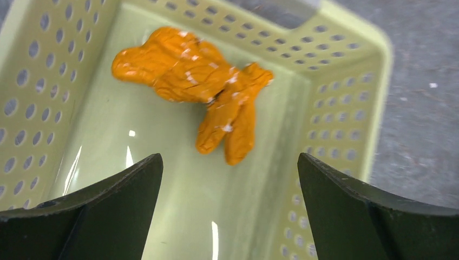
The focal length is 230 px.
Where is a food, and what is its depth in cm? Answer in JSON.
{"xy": [177, 63], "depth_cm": 18.0}
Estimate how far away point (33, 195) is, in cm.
15.1
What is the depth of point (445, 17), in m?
0.30
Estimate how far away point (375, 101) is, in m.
0.16
